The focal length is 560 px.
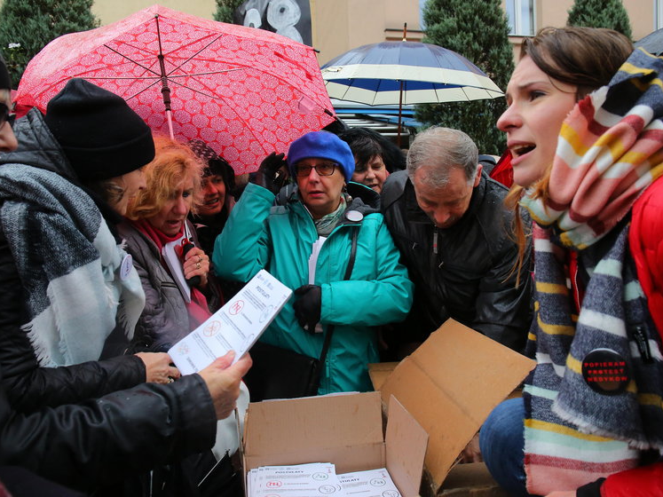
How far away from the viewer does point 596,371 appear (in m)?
1.17

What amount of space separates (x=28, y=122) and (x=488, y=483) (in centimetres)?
199

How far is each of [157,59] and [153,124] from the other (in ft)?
1.20

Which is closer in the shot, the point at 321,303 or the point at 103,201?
the point at 103,201

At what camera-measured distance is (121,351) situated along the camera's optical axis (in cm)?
195

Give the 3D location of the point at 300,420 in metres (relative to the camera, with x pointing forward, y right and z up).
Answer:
(2.32, -0.13, -0.72)

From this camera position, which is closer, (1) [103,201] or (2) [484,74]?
(1) [103,201]

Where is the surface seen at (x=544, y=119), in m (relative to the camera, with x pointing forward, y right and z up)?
(1.41, 0.54, 0.33)

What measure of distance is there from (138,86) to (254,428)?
1926 mm

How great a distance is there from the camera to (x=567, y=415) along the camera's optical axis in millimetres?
1239

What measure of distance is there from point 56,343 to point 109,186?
57cm

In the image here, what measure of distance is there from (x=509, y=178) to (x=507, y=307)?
1483 millimetres

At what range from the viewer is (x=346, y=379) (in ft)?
9.27

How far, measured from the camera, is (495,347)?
220 centimetres

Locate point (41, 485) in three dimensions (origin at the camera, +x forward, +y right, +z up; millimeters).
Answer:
(1009, -521, -427)

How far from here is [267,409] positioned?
230 centimetres

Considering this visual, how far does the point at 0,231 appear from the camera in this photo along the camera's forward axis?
58.2 inches

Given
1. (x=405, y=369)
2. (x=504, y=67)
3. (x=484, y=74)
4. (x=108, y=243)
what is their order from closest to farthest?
(x=108, y=243) → (x=405, y=369) → (x=484, y=74) → (x=504, y=67)

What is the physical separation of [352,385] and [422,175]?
3.67 ft

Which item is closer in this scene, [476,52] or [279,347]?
[279,347]

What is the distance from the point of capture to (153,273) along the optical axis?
2.38m

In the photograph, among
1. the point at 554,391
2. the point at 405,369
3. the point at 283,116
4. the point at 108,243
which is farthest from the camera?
the point at 283,116

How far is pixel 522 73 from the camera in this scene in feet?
4.76
